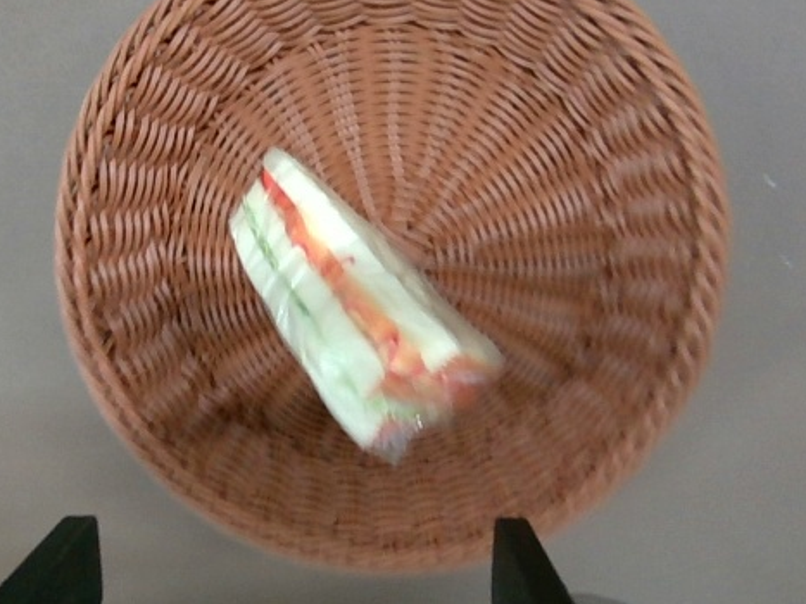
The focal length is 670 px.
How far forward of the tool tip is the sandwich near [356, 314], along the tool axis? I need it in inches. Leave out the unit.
3.4
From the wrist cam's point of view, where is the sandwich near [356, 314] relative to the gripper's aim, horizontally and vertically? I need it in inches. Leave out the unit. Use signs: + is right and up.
0.6, 1.5
